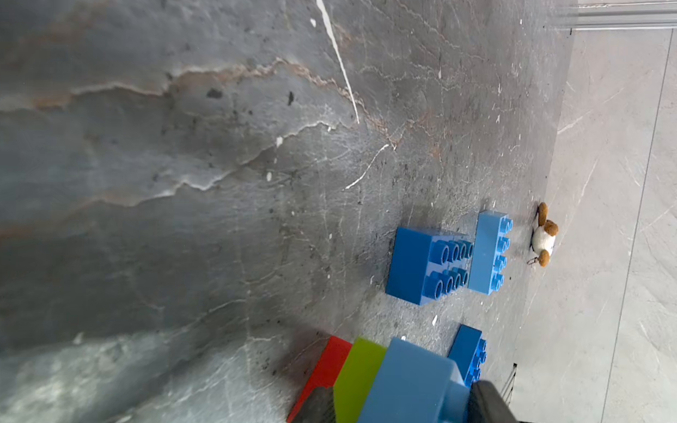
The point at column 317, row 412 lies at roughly 8.5 centimeters from the camera.
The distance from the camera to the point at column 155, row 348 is 9.2 centimeters.
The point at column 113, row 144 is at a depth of 7.7 centimeters.
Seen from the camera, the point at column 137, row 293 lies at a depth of 8.6 centimeters.
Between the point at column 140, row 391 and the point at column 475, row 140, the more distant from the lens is the point at column 475, row 140.
